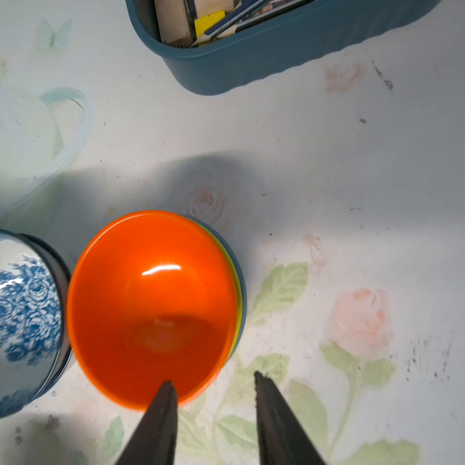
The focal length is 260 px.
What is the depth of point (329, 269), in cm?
20.5
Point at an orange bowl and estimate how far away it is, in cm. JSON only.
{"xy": [152, 306], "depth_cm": 19.5}
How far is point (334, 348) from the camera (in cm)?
20.1
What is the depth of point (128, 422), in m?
0.233
